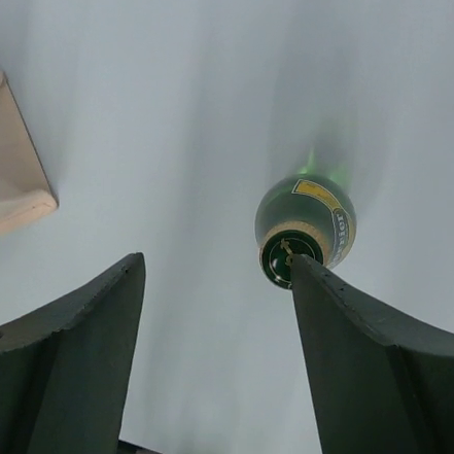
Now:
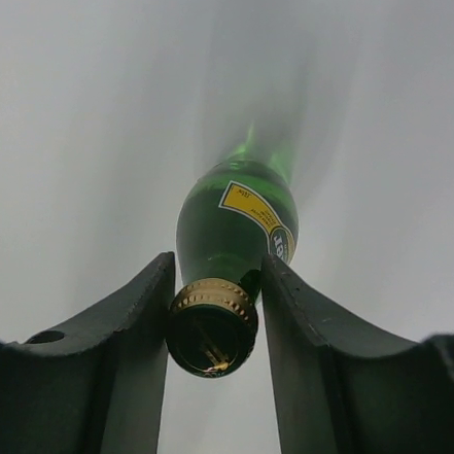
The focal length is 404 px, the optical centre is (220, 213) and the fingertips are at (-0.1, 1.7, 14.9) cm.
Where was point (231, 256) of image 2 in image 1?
[305, 218]
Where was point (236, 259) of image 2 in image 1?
[308, 219]
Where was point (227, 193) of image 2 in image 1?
[297, 185]
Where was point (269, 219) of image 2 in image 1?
[332, 202]
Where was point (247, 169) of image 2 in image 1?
[311, 174]
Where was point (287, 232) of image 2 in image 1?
[347, 217]
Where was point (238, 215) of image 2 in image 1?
[307, 198]
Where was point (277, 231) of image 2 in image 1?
[339, 211]
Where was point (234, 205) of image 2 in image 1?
[304, 191]
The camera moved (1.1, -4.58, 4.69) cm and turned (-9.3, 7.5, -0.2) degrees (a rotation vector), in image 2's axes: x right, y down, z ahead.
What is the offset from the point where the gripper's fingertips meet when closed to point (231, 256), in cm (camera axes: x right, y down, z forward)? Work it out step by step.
Same point in image 1: (305, 218)
Lens distortion: small
With the camera's turn undone = (305, 218) rotated by (9.3, -7.5, 0.2) degrees = (252, 153)
Disparity in y = 153 − 256 = -103 px
Pixels from centre = 153 − 213 = -60 px
Depth = (focal length × move down − pixels from centre × move ahead) / disparity = (404 × (-4.58) − (-60) × 4.69) / (-103) = (-1850.32 − (-281.4)) / (-103) = -1568.92 / (-103) = 15.2 cm
Right of the camera = (x − centre x) × depth / focal length = (231 − 220) × 15.2 / 404 = 0.4 cm
Down from the camera = (y − centre y) × depth / focal length = (256 − 213) × 15.2 / 404 = 1.6 cm
From the fingertips = (right, down, depth) − fingertips = (0.4, 1.6, 15.2) − (-0.1, 1.7, 14.9) = (0.5, -0.1, 0.3) cm
Between the fingers? yes
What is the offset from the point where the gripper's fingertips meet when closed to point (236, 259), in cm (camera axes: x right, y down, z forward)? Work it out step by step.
Same point in image 1: (308, 219)
Lens distortion: small
With the camera's turn undone = (308, 219) rotated by (9.3, -7.5, 0.2) degrees = (254, 154)
Disparity in y = 154 − 259 = -105 px
Pixels from centre = 154 − 213 = -59 px
Depth = (focal length × move down − pixels from centre × move ahead) / disparity = (404 × (-4.58) − (-59) × 4.69) / (-105) = (-1850.32 − (-276.71)) / (-105) = -1573.61 / (-105) = 15.0 cm
Right of the camera = (x − centre x) × depth / focal length = (236 − 220) × 15.0 / 404 = 0.6 cm
Down from the camera = (y − centre y) × depth / focal length = (259 − 213) × 15.0 / 404 = 1.7 cm
From the fingertips = (right, down, depth) − fingertips = (0.6, 1.7, 15.0) − (-0.1, 1.7, 14.9) = (0.7, 0.0, 0.1) cm
Between the fingers? yes
